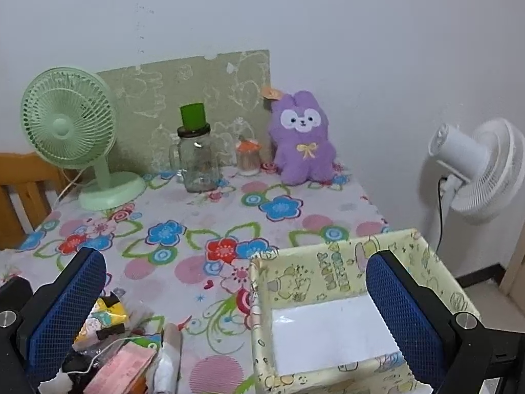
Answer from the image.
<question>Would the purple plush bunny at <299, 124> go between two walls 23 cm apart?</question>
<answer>Yes.</answer>
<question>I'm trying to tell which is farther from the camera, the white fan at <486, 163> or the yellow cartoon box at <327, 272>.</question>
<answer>white fan</answer>
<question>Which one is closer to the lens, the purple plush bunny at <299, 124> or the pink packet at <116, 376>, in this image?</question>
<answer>pink packet</answer>
